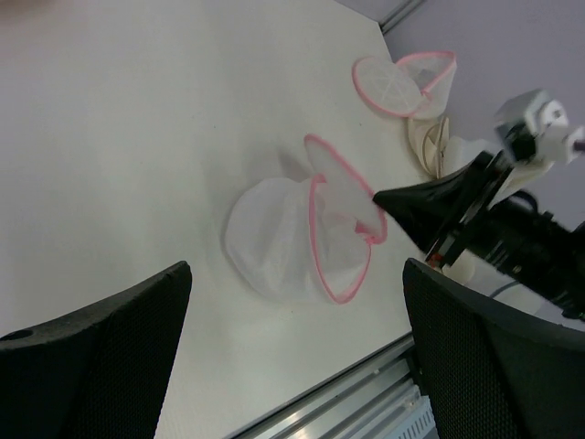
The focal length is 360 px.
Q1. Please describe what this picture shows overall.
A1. A pale work surface holds a whitish, see-through item with pink edging near the middle, and a similar one lies toward the top right. Black gripper fingers reach in from the bottom, and a piece of black equipment comes in from the right. Metal rails run along the edge of the surface.

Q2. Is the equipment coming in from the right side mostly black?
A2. Yes, it is mostly black.

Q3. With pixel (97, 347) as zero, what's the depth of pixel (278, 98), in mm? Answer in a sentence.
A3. Pixel (278, 98) is farther from the camera than pixel (97, 347) by 475 mm.

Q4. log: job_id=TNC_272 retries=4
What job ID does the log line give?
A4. TNC_272

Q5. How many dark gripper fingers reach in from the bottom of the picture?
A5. There are two dark gripper fingers.

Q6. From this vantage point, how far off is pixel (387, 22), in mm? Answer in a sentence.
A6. Seen from the camera, pixel (387, 22) lies at a depth of 935 mm.

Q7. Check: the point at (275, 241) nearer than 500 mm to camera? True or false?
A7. True

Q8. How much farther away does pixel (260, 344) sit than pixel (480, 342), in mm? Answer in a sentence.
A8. Measured from the camera, pixel (260, 344) sits behind pixel (480, 342) by 321 mm.

